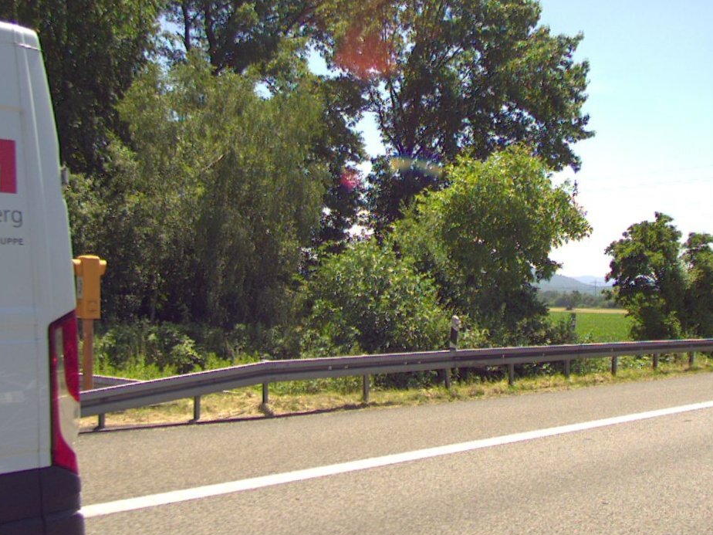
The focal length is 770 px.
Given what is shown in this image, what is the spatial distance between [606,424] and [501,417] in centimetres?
134

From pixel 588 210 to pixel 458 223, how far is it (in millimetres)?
4075

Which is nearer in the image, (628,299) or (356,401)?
(356,401)

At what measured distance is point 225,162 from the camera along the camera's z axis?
29.2 meters

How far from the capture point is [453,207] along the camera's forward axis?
21.4 meters

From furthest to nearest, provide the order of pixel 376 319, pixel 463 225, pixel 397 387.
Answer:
1. pixel 463 225
2. pixel 376 319
3. pixel 397 387

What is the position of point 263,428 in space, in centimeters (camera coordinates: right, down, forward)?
(-116, 193, 936)

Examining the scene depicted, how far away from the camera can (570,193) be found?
70.4 ft

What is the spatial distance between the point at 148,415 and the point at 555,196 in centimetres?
1455

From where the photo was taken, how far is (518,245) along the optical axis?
68.3 feet

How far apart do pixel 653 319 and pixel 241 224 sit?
45.8ft

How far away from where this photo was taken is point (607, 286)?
26162mm

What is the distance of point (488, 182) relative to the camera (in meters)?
20.0

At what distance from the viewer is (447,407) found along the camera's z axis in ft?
37.8

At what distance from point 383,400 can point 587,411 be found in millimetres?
3092

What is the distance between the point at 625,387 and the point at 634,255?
11.9m

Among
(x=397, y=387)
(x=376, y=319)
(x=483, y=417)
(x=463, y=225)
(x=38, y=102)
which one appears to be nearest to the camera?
(x=38, y=102)

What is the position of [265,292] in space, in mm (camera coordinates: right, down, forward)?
(-3423, 909, 28661)

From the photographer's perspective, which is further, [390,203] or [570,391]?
[390,203]

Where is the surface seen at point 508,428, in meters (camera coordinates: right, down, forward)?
(1.88, 1.92, 9.52)

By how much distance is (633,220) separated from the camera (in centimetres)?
2705

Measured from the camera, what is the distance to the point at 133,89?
348 centimetres
